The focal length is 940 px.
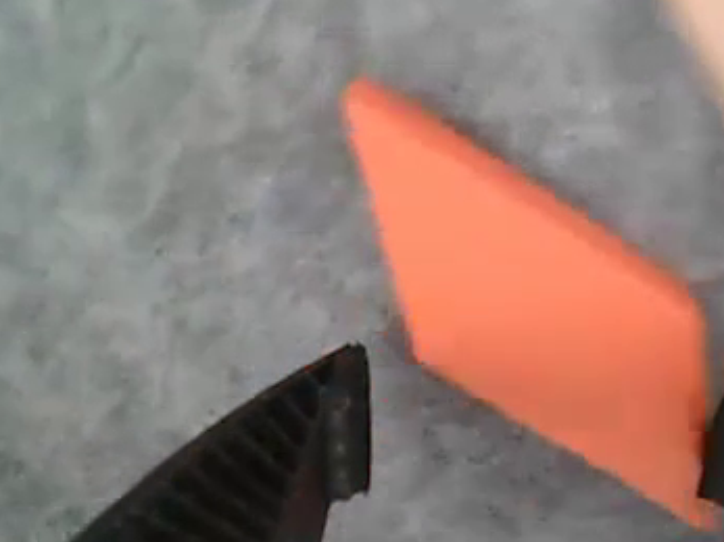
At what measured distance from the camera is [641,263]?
0.362 ft

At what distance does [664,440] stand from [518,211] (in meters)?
0.038

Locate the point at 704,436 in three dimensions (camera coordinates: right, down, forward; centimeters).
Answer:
(4.3, 2.1, 11.7)

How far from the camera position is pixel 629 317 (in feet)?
0.356

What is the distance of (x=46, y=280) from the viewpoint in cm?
12.3

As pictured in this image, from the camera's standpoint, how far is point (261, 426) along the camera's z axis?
10.7 cm

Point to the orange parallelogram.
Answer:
(526, 305)

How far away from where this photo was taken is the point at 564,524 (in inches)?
5.43

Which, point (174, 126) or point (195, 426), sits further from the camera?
point (195, 426)

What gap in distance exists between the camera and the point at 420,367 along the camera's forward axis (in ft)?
0.414

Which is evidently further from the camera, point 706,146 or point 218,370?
point 218,370

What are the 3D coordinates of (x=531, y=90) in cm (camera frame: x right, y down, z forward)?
(1.9, -2.0, 10.5)

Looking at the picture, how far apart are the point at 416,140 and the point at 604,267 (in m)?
0.026

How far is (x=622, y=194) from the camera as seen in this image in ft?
0.361

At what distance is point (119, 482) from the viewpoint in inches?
5.53

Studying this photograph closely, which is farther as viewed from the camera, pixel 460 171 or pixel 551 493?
pixel 551 493

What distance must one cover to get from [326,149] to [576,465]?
2.28 inches
